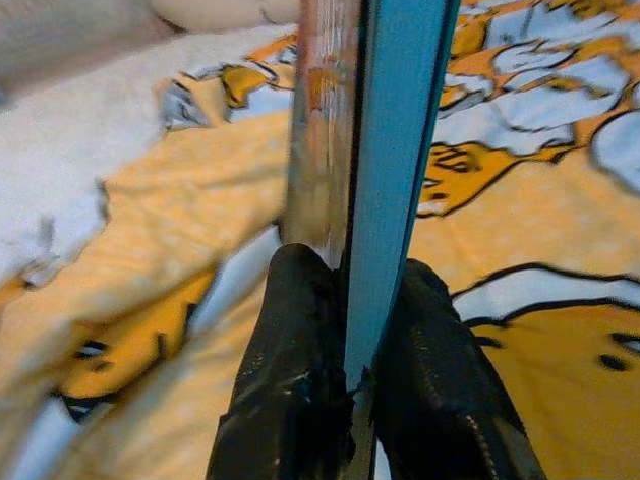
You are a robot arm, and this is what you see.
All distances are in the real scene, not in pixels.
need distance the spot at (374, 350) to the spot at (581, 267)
around 22.3 centimetres
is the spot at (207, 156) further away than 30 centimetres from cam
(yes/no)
yes
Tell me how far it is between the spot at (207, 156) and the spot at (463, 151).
around 24.3 centimetres
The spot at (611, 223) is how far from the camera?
around 26.5 centimetres
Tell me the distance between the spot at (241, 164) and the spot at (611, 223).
around 28.4 centimetres
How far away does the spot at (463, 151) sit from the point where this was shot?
around 38.5 centimetres
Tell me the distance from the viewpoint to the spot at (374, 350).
around 6.9 centimetres
